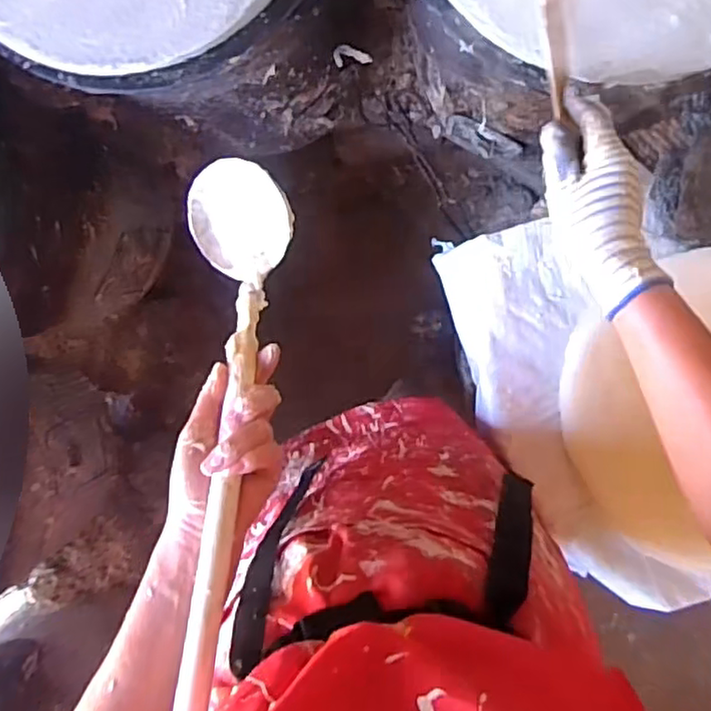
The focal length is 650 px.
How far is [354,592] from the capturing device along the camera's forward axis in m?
0.472

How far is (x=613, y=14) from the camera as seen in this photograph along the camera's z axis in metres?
0.504

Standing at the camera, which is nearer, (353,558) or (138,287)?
(353,558)

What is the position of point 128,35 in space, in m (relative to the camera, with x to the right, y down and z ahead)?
(-0.198, -0.280, 0.552)

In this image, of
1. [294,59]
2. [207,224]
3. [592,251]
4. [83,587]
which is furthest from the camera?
[83,587]

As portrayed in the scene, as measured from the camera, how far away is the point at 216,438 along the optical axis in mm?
466

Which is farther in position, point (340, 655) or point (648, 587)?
point (648, 587)

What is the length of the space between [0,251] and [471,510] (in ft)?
1.689

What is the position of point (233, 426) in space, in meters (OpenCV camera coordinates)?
(-0.085, 0.048, 0.457)

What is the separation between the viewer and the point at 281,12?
0.556 meters

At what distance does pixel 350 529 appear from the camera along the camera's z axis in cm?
52.3

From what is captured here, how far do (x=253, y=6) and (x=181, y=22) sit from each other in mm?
64

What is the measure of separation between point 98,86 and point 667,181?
0.593m

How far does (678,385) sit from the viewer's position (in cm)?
42.2

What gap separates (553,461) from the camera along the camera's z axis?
0.788 meters

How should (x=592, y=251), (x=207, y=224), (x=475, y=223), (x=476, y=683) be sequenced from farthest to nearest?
(x=475, y=223) → (x=207, y=224) → (x=592, y=251) → (x=476, y=683)

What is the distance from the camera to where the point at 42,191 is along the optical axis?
0.701 metres

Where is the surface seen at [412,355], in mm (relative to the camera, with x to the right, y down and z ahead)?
(120, -1, 1369)

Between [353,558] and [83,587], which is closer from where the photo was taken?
[353,558]

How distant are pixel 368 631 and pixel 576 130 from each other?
0.387m

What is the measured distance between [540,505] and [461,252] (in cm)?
32.7

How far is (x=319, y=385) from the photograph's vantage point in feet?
4.792

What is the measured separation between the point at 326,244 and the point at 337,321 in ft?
0.579
